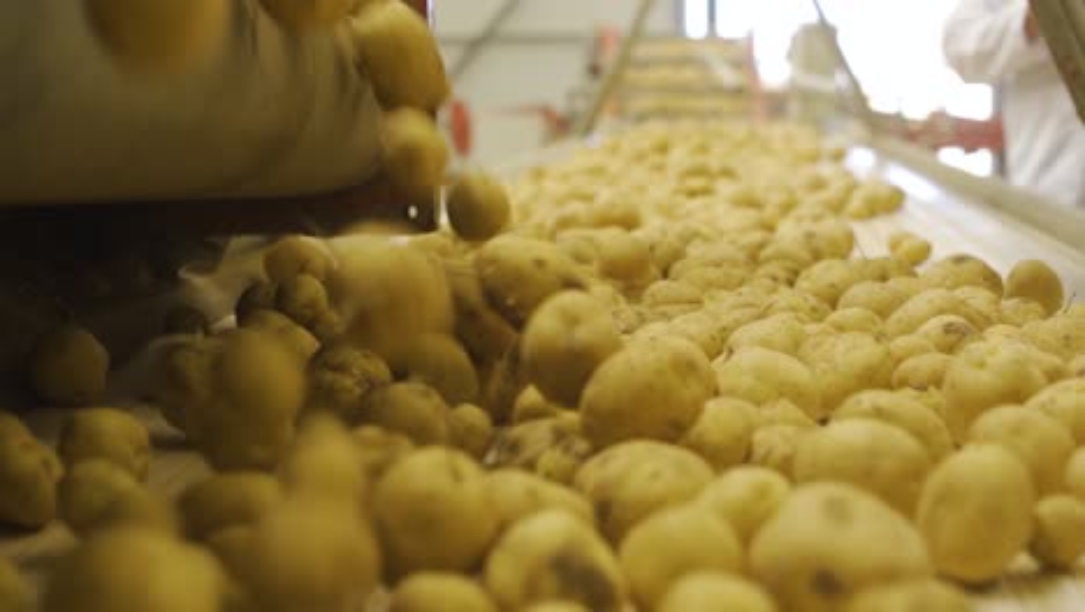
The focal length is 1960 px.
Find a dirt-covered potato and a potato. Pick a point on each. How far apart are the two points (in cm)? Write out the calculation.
Dirt-covered potato: pixel (865, 460), depth ≈ 105.9 cm
Potato: pixel (638, 483), depth ≈ 105.0 cm
Difference across the image ≈ 12.4 cm
Depth difference = 105.9 - 105.0 = 0.9 cm
Straight-line distance = √(difference across the image² + depth difference²) = √(12.4² + 0.9²) = 12.4 cm
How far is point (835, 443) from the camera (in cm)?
107.0
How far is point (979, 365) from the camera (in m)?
1.260
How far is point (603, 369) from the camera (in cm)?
114.0
